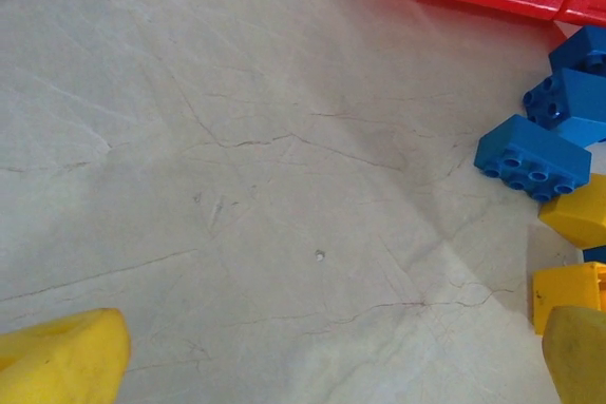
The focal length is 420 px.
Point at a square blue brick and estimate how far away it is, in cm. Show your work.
Position in the image: (538, 162)
Endpoints: (485, 136), (583, 185)
Size in pixels = sqrt((583 - 485)^2 + (185 - 136)^2) = 110 px
Actual size ≈ 5.4 cm
Distance from the camera = focal length * actual size / size in pixels = 420 * 5.4 / 110 = 20.6 cm
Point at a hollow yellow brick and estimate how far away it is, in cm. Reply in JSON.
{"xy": [594, 215], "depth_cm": 20.9}
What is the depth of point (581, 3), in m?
0.24
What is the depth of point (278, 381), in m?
0.17
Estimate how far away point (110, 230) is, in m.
0.17
